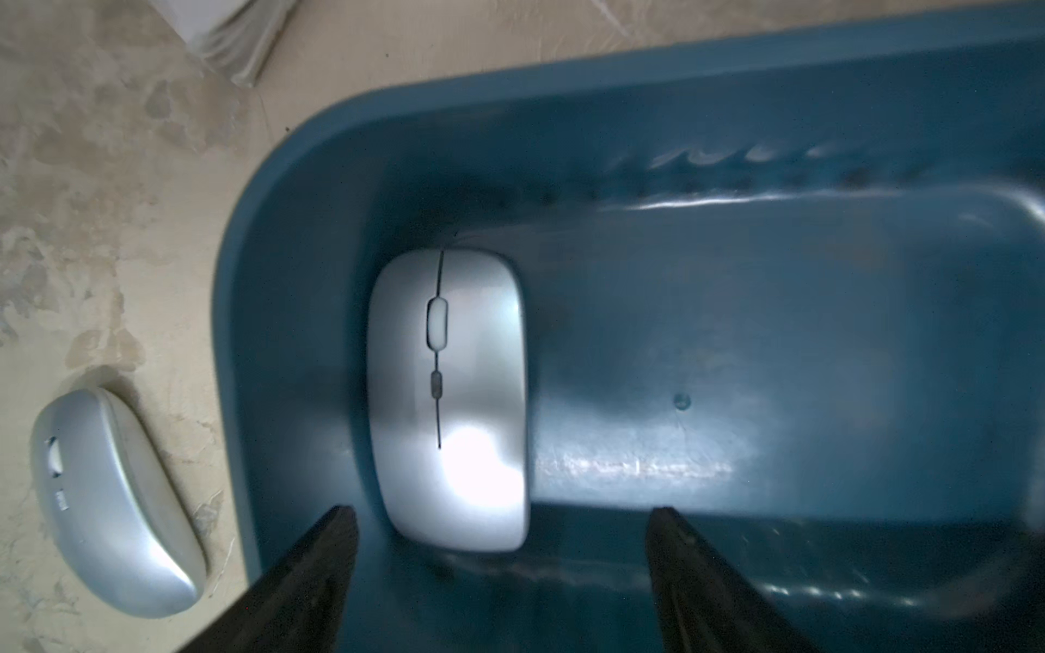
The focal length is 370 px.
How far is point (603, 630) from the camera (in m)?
0.13
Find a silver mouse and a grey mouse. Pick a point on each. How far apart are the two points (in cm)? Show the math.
Silver mouse: pixel (444, 330), depth ~ 11.5 cm
Grey mouse: pixel (114, 515), depth ~ 15.4 cm
Offset across the image ~ 16.4 cm
Depth offset = 15.4 - 11.5 = 3.9 cm
Distance = sqrt(offset across the image**2 + depth offset**2) = sqrt(16.4**2 + 3.9**2) = 16.9 cm
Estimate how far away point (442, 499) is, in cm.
11.9
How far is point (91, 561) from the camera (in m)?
0.16
